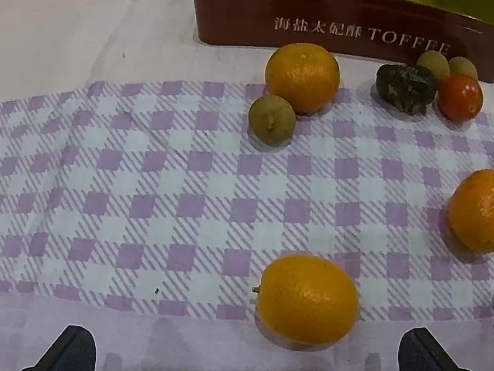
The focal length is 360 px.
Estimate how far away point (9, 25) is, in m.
0.260
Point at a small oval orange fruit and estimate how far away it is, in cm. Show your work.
Position in the image: (307, 298)
Endpoints: (257, 299), (358, 299)
Span in pixels = 358 - 257 = 101 px
Real span ≈ 3.9 cm
Depth = focal length × real span / span in pixels = 360 × 3.9 / 101 = 13.9 cm
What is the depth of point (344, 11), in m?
0.185
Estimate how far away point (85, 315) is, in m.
0.152
